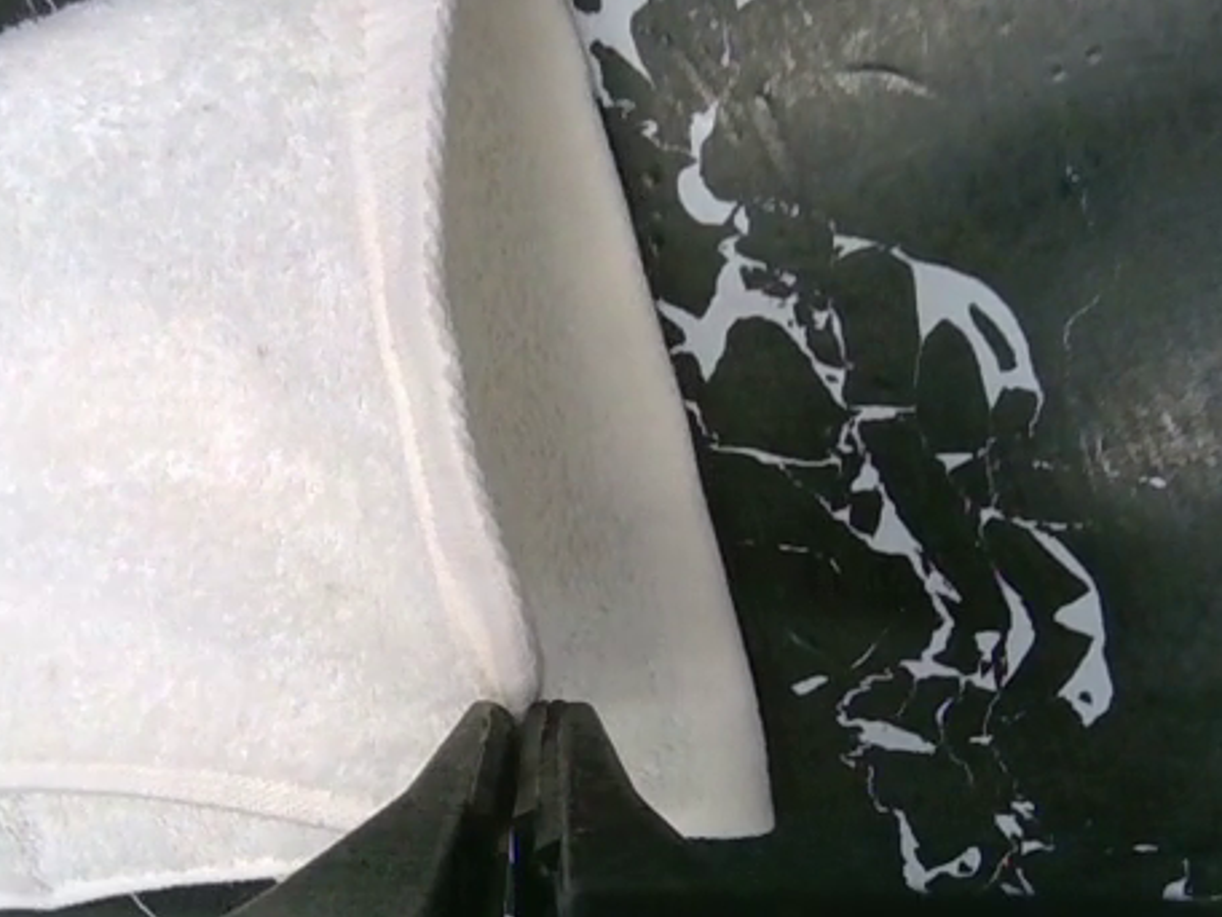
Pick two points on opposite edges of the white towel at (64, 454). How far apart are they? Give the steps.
Real size ~ 18.3 cm
Endpoints: (20, 32), (110, 893)
Size in pixels = sqrt((110 - 20)**2 + (893 - 32)**2) = 866 px
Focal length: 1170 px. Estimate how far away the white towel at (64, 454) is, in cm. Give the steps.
Distance from the camera = focal length * real size / size in pixels = 1170 * 18.3 / 866 = 24.7 cm
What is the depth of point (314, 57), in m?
0.178
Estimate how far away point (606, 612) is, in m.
0.198
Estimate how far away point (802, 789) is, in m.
0.210
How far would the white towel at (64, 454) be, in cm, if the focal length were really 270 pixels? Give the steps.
Distance from the camera = focal length * real size / size in pixels = 270 * 18.3 / 866 = 5.7 cm
